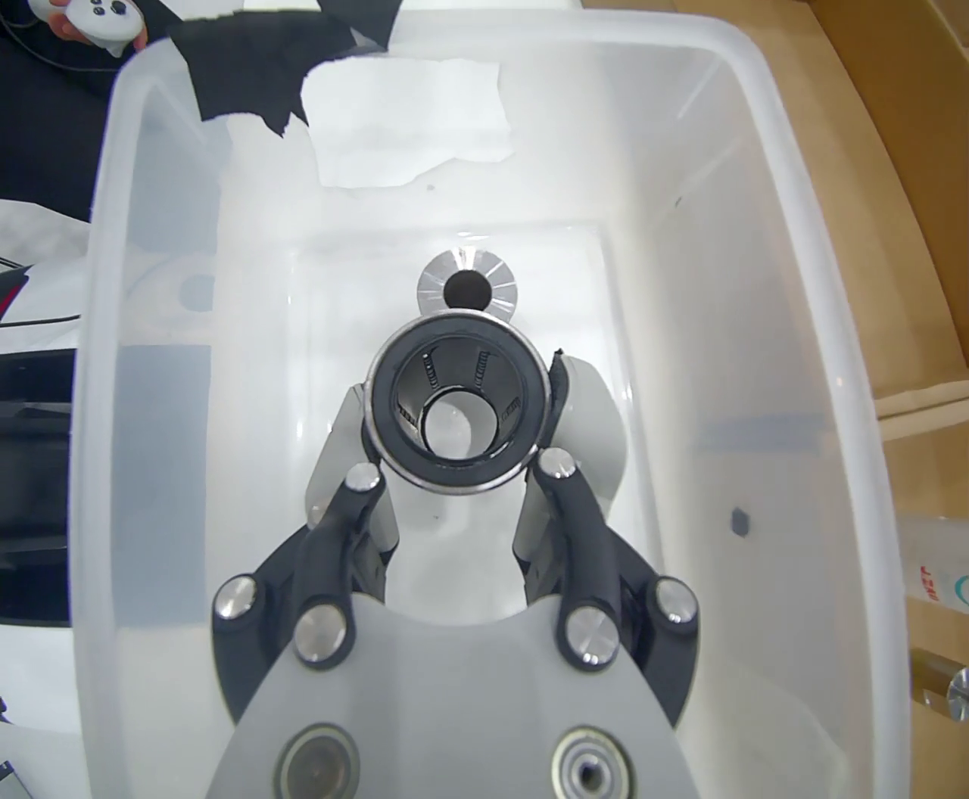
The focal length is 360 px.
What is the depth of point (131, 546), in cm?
8.3
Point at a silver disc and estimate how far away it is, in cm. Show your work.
Location: (466, 289)
Endpoints: (418, 278), (516, 286)
Size in pixels = sqrt((516 - 418)**2 + (286 - 278)**2) = 98 px
Actual size ~ 3.7 cm
Depth = focal length * actual size / size in pixels = 360 * 3.7 / 98 = 13.6 cm
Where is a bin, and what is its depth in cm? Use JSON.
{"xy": [796, 303], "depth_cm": 9.4}
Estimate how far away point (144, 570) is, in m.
0.087
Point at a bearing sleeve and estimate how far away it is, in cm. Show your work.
Location: (530, 392)
Endpoints: (425, 488), (487, 313)
Size in pixels = sqrt((487 - 425)**2 + (488 - 313)**2) = 186 px
Actual size ~ 5.3 cm
Depth = focal length * actual size / size in pixels = 360 * 5.3 / 186 = 10.3 cm
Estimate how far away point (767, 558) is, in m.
0.110
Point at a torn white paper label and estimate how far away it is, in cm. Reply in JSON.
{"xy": [409, 122], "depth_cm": 12.8}
